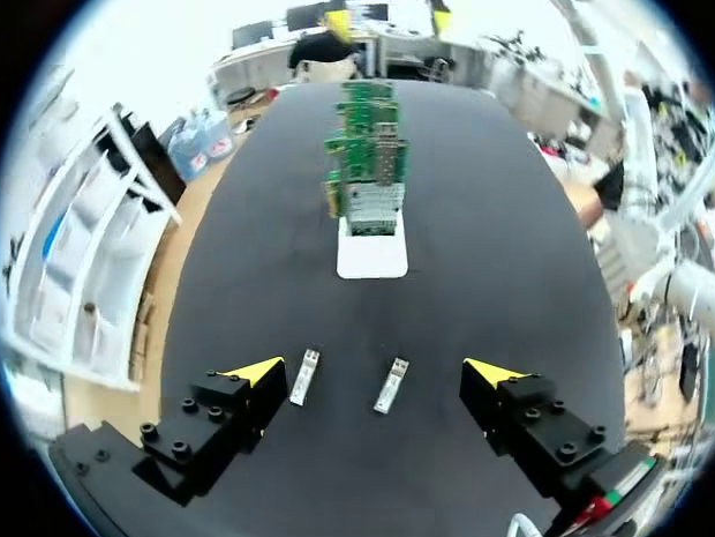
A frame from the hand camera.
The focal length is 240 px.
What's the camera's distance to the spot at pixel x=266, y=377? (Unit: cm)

9.0 centimeters.

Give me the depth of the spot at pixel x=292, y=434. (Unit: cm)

20.0 centimeters.

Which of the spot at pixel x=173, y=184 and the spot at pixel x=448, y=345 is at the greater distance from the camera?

The spot at pixel x=173, y=184.

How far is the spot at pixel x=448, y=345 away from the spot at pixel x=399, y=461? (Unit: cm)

13.3 centimeters.

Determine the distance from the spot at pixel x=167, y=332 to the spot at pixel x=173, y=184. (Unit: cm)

177.3 centimeters.

